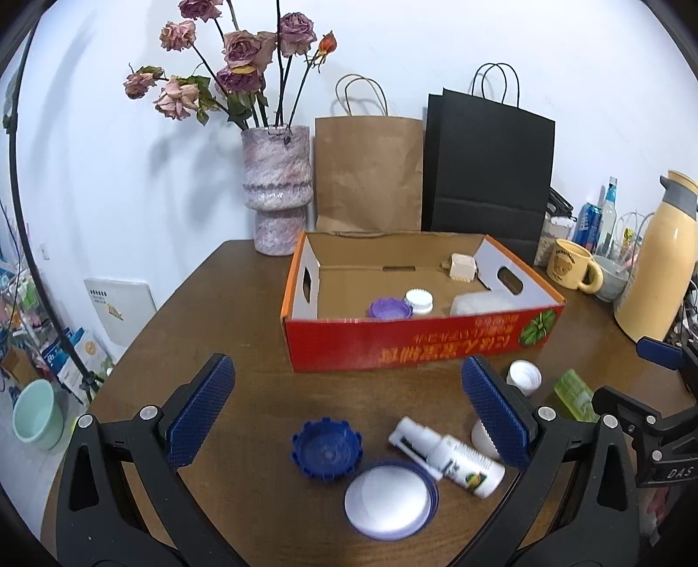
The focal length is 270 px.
Measured in 3D, the distance from point 446,390 to point 152,132 is 773 millimetres.
The direct distance between point 402,59 and point 391,463 works out to 620 millimetres.
The real-world distance between point 288,468 and point 248,272 is approximately 337 millimetres.
Relative to point 391,463, point 152,132 is further back by 294 millimetres.
Given point 248,272 and point 535,316, the farther one from the lens is point 248,272.
From the viewpoint of this photo, point 288,468 is 164 millimetres away.
Depth comparison of point 446,390 and point 402,59: the farther is point 402,59.
